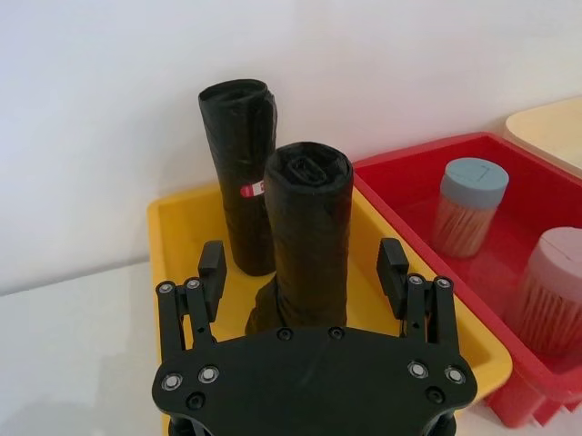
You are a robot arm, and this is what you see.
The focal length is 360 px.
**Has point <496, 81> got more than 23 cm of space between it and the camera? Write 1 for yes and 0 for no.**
1

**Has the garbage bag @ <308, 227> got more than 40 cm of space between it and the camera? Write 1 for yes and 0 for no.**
0

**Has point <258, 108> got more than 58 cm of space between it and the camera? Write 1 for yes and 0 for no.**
0

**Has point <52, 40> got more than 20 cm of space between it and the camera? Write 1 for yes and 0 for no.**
1

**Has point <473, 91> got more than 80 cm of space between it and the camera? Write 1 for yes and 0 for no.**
0

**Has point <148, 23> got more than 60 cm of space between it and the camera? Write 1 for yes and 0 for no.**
0

